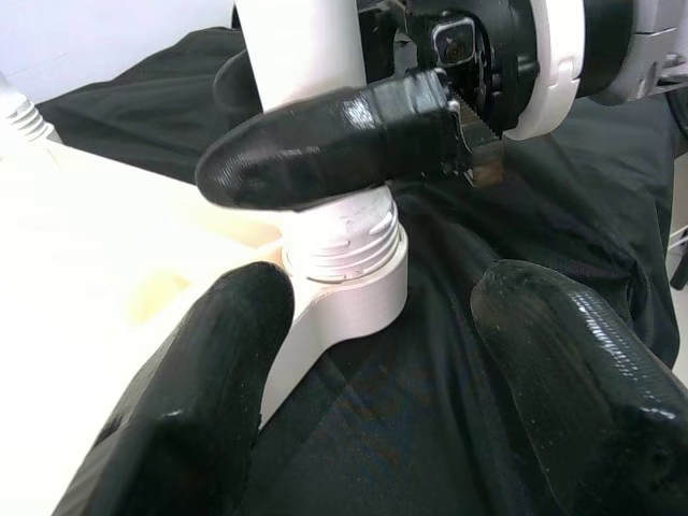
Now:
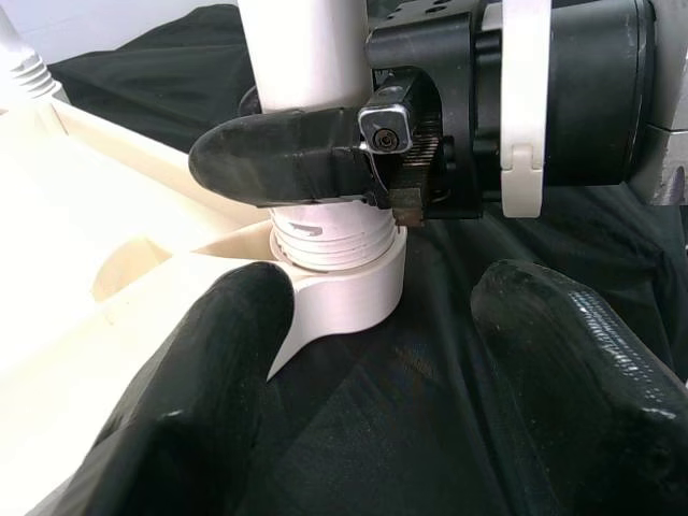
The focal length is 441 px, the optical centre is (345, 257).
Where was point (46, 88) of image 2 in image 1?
[40, 131]
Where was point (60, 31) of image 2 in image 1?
[57, 68]
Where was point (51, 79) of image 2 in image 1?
[43, 121]
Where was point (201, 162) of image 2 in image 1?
moved
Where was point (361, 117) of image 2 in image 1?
moved
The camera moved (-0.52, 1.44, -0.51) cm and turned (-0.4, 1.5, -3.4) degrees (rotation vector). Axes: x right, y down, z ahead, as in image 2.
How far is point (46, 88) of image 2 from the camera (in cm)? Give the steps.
Same point in image 1: (40, 131)
Lens distortion: small
Corrected for the turn = (40, 131) rotated by (0.4, -1.5, 3.4) degrees = (30, 107)
Parallax in y = 107 - 88 = 19 px
Pixels from centre = 107 - 257 = -150 px
Depth = (focal length * move down - pixels from centre * move ahead) / parallax = (441 * 1.44 - (-150) * (-0.51)) / 19 = (635.04 - 76.5) / 19 = 558.54 / 19 = 29.4 cm
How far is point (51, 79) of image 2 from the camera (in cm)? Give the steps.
Same point in image 1: (43, 121)
Lens distortion: small
Corrected for the turn = (43, 121) rotated by (0.4, -1.5, 3.4) degrees = (34, 97)
Parallax in y = 97 - 79 = 18 px
Pixels from centre = 97 - 257 = -160 px
Depth = (focal length * move down - pixels from centre * move ahead) / parallax = (441 * 1.44 - (-160) * (-0.51)) / 18 = (635.04 - 81.6) / 18 = 553.44 / 18 = 30.7 cm
